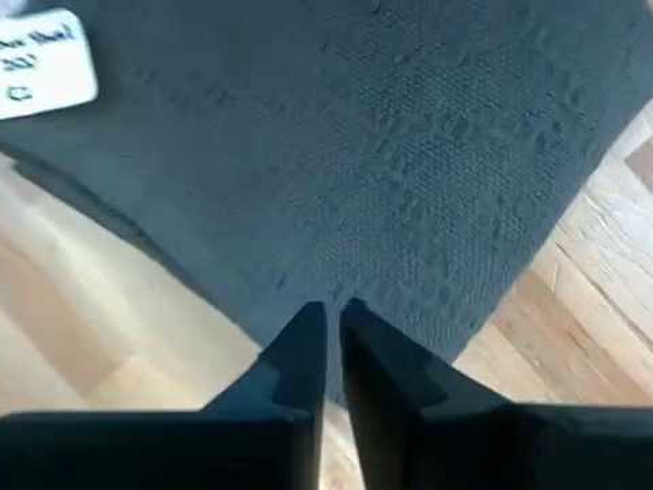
* **depth reading for the point at x=289, y=387 (centimeters):** 6.3
* **the point at x=174, y=259 depth value (centimeters):** 20.3
* **line length the point at x=346, y=266 to the point at x=558, y=89 (centimeters):** 11.9
* **point-to-point distance the point at x=174, y=259–the point at x=176, y=323 (centimeters):** 3.1
